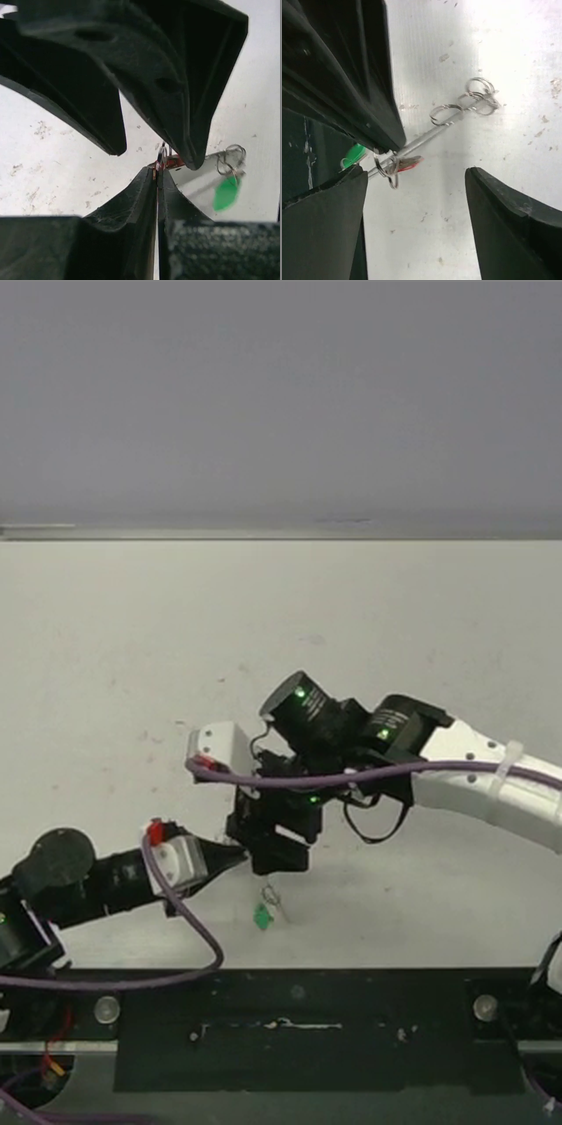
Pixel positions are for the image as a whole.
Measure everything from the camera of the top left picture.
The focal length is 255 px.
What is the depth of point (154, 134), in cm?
35.0
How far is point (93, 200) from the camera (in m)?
0.315
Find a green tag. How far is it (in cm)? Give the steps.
Pixel: (227, 192)
Edge pixels: (222, 210), (229, 176)
Span in the image = √((229 - 222)² + (210 - 176)²) = 35 px
Real span ≈ 3.9 cm
Distance = focal length · real span / span in the image = 255 · 3.9 / 35 = 28.4 cm
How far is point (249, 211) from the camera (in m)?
0.274
